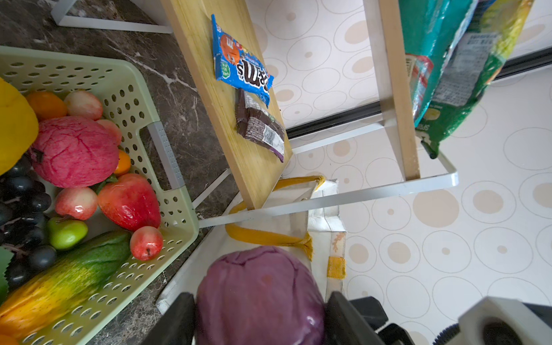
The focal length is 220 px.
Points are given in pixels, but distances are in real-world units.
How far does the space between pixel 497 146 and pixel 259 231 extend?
0.723m

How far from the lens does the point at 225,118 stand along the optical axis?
249 millimetres

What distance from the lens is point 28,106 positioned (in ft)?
0.476

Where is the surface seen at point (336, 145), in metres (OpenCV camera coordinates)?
(0.215, -0.092, 0.834)

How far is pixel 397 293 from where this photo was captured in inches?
26.50

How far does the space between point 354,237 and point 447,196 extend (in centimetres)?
27.9

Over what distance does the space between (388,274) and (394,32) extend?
69.2 cm

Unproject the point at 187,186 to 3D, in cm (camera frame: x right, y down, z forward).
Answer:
(-16.1, 2.4, 38.9)

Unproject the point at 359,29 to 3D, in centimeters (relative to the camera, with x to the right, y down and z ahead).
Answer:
(17.5, -28.5, 49.6)

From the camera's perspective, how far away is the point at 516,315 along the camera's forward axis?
12.5cm

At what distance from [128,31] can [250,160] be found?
0.923 ft

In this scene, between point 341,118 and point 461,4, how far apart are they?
2.160 ft

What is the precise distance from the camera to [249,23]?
0.356m

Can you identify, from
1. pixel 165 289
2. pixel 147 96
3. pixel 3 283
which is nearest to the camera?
pixel 3 283

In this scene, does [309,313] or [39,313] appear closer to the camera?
[309,313]

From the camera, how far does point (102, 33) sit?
11.74 inches

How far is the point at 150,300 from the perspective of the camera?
29.0 cm

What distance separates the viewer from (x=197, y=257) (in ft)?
1.216

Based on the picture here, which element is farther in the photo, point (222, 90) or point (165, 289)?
point (165, 289)

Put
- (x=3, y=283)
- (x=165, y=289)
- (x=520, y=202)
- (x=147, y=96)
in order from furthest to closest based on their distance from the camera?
(x=520, y=202)
(x=165, y=289)
(x=147, y=96)
(x=3, y=283)

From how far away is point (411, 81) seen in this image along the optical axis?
0.687ft

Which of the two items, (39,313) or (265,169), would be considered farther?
(265,169)

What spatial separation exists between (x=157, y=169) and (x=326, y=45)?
1.493ft
